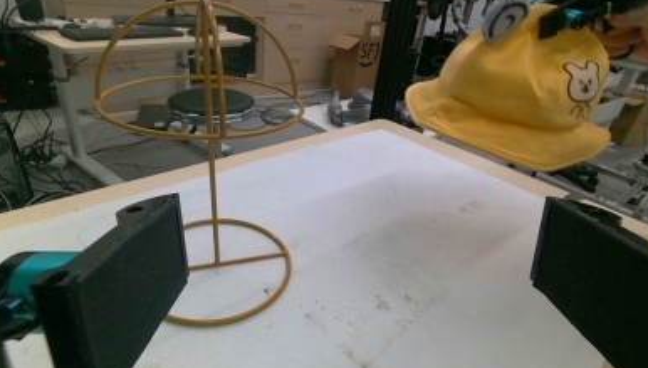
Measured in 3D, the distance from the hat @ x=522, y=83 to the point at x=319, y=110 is 251.2cm.
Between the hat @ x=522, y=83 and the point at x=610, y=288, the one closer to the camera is the point at x=610, y=288.
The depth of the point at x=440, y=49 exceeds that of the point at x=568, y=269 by 355.0cm.
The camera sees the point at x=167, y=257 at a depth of 7.9cm.
